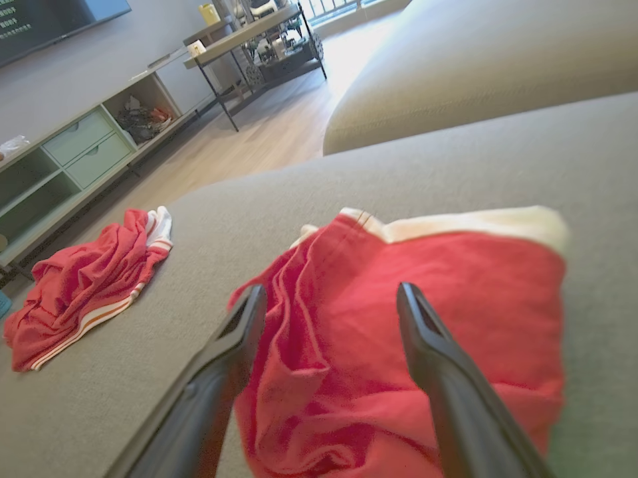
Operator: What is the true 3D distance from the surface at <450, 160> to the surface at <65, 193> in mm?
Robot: About 2141 millimeters, straight-line.
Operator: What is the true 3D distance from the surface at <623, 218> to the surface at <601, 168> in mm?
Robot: About 54 millimeters, straight-line.
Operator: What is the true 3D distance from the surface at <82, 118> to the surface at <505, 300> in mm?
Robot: About 2207 millimeters, straight-line.
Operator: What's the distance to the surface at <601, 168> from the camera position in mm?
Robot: Its depth is about 215 millimeters.
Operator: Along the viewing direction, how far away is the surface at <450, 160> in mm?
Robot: The depth is 294 millimeters.
